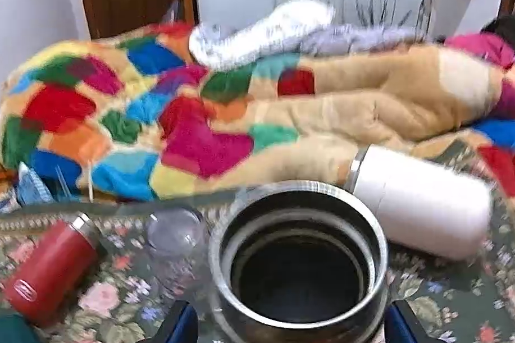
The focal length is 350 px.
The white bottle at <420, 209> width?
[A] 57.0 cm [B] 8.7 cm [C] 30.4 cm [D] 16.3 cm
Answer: [B]
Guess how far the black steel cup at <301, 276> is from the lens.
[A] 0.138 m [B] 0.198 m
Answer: [A]
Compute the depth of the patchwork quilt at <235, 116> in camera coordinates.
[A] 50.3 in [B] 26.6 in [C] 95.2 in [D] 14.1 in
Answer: [B]
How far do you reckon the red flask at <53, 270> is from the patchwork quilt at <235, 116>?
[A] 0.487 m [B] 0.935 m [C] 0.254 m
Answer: [A]
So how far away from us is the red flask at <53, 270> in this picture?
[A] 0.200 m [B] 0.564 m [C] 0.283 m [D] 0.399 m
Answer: [C]
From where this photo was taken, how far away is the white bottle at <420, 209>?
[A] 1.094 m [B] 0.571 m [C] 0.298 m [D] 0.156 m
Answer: [C]
